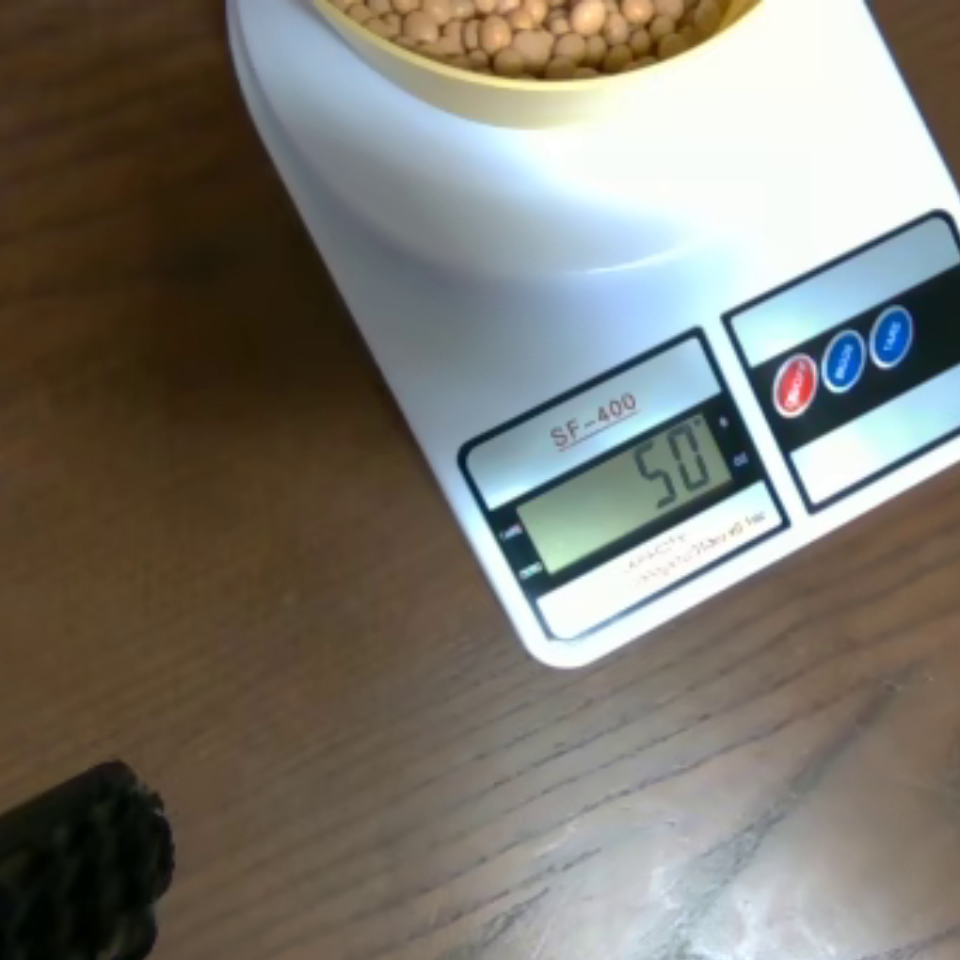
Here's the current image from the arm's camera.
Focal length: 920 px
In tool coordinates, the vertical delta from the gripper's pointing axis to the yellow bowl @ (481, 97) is 6.6 cm up.
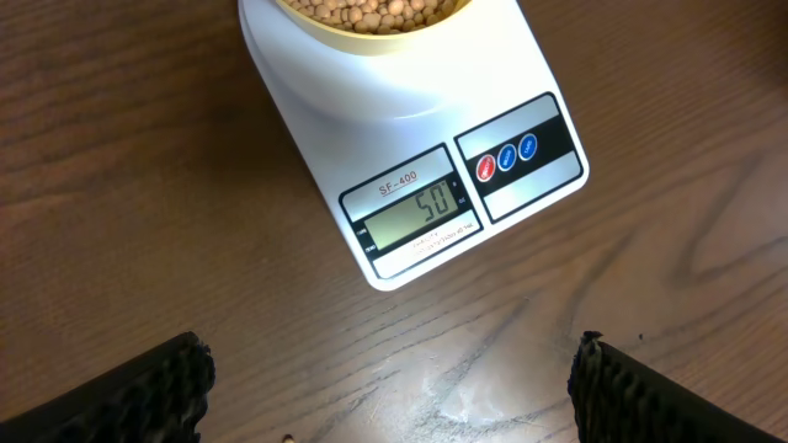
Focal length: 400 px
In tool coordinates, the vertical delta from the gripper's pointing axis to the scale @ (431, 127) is 2.1 cm up.
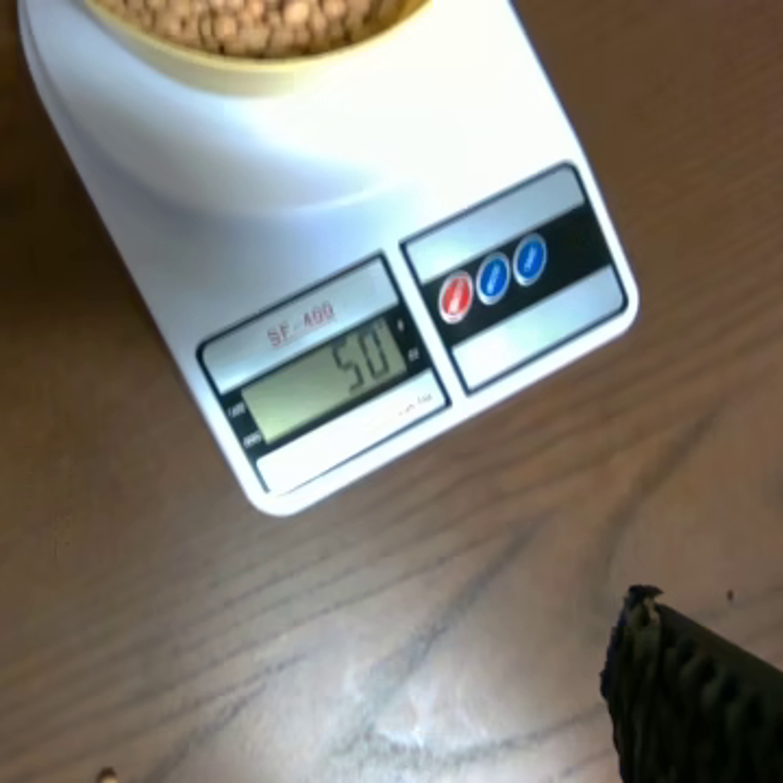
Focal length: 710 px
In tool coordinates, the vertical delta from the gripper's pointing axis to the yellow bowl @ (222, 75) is 6.6 cm up.
